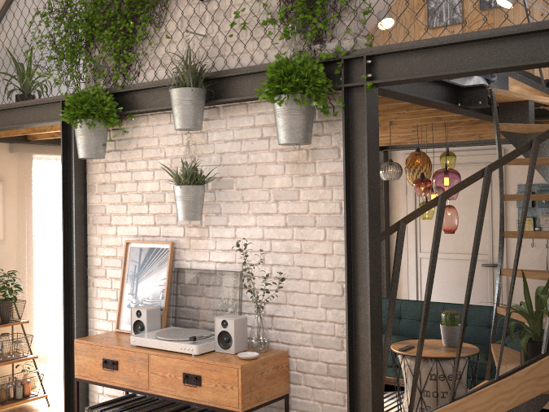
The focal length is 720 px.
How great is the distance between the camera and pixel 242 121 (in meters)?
4.14

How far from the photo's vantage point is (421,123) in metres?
5.83

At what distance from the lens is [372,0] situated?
836 centimetres

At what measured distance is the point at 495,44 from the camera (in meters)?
3.27

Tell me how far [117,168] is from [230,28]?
1251 millimetres

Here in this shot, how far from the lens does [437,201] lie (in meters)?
3.68

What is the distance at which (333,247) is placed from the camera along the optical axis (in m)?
3.81

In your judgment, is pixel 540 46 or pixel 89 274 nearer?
pixel 540 46

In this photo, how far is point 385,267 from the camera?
8.72 meters

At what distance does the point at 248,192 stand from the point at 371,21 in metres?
5.25

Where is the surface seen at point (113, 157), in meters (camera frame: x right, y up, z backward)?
(-1.07, 0.32, -4.76)

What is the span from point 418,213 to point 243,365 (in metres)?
1.18

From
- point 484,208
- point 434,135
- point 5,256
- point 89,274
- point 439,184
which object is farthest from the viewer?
point 434,135

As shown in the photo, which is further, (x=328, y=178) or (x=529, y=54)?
(x=328, y=178)

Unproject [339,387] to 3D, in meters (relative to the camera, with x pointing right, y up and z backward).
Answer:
(0.34, -0.94, -3.81)

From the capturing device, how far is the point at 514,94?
15.9 ft

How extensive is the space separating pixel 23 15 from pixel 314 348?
10.8 feet

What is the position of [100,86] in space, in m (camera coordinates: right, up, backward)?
(-1.13, 0.77, -4.60)

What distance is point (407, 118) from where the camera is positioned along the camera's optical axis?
5.47 metres

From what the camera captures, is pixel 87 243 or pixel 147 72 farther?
pixel 87 243

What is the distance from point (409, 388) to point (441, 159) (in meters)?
1.81

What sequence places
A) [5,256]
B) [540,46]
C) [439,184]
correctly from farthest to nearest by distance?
[5,256]
[439,184]
[540,46]

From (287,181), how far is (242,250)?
0.45m
